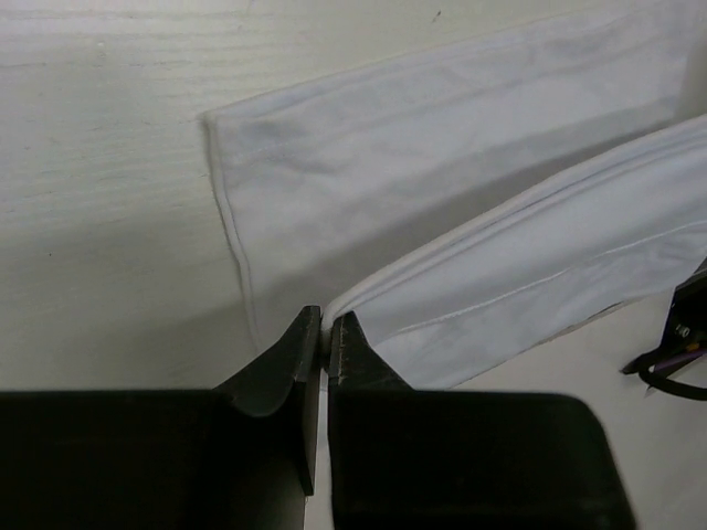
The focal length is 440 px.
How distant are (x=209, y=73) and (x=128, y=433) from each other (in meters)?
0.161

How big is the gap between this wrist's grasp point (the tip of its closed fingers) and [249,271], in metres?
0.065

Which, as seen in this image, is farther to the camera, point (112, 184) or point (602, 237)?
point (602, 237)

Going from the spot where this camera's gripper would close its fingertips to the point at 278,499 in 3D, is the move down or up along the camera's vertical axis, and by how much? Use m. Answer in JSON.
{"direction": "down", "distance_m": 0.020}

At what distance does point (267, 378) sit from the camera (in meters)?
0.086

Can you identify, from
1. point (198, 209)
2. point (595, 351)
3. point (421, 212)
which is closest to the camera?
point (198, 209)

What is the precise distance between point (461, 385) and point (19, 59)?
0.280 m

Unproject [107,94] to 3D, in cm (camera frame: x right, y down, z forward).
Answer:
(-8.4, -6.2, 15.1)

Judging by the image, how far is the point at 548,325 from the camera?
289mm

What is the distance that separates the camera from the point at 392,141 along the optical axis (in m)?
0.210

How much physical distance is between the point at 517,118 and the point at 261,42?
148mm

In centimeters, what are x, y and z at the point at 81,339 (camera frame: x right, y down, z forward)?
(-10.7, 2.9, 17.5)

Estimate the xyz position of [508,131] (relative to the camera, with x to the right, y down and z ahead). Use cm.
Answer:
(9.1, -7.7, 24.1)

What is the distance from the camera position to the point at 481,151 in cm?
23.6

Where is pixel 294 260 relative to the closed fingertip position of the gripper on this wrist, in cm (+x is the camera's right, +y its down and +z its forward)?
(-1.9, -2.1, 5.8)

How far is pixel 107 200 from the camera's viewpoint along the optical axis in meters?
0.163

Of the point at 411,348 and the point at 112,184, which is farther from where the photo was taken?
the point at 411,348

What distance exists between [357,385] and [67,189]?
0.136m

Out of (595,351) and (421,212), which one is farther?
(595,351)

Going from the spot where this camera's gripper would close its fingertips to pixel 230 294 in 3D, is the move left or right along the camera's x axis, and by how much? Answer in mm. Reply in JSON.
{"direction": "left", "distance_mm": 47}

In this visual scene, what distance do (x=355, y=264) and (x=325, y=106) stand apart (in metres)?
0.078

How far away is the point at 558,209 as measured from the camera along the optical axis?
0.233 meters

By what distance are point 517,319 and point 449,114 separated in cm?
13.3

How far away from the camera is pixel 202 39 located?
0.521ft

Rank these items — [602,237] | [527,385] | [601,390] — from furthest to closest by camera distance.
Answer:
[601,390]
[527,385]
[602,237]

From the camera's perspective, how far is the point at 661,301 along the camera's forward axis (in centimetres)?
38.4

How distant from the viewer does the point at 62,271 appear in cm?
16.4
